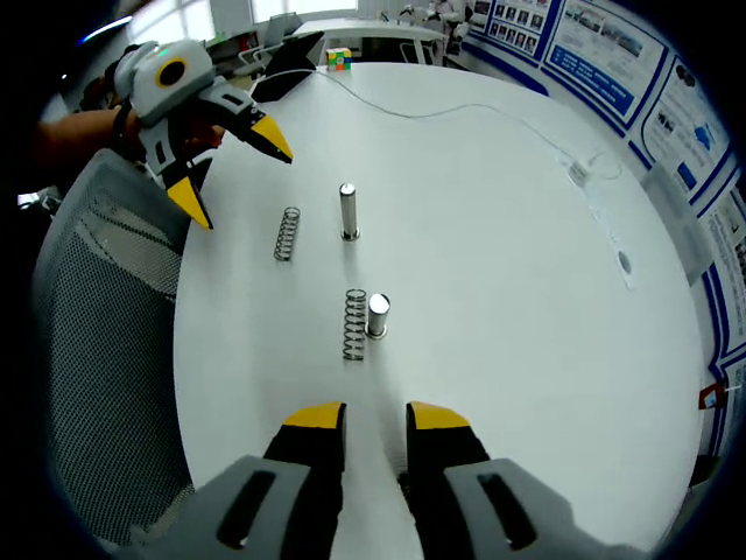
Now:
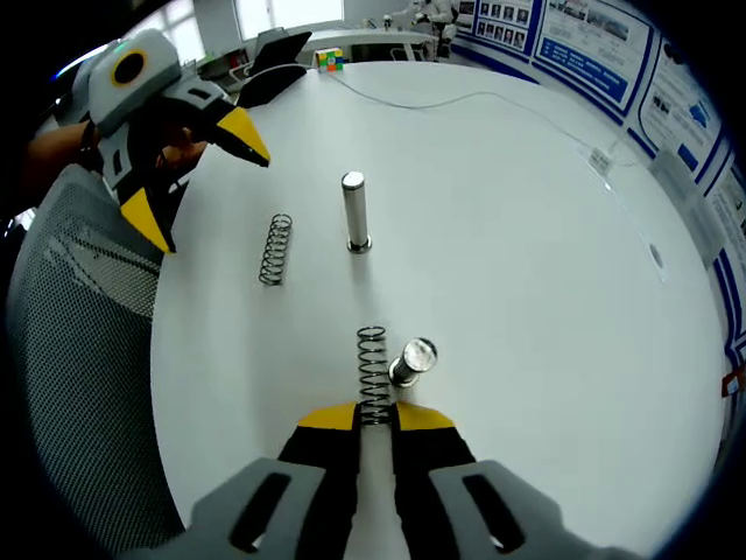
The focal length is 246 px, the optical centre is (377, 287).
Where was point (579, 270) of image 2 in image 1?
[535, 269]
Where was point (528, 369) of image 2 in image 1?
[476, 341]
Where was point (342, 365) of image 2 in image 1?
[332, 323]
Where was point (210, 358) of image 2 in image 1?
[228, 316]
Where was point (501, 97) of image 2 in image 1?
[497, 108]
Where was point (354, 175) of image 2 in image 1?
[349, 186]
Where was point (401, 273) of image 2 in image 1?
[381, 259]
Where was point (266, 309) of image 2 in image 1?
[277, 279]
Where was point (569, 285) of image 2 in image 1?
[522, 280]
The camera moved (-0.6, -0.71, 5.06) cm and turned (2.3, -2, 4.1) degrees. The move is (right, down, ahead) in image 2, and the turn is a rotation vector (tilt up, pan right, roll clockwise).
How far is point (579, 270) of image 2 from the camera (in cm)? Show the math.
In image 1: (535, 269)
Lens distortion: too large to triangulate
Depth by eye ≈ 15.8 cm
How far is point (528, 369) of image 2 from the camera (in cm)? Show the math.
In image 1: (476, 341)
Lens distortion: too large to triangulate
Depth by eye ≈ 12.6 cm
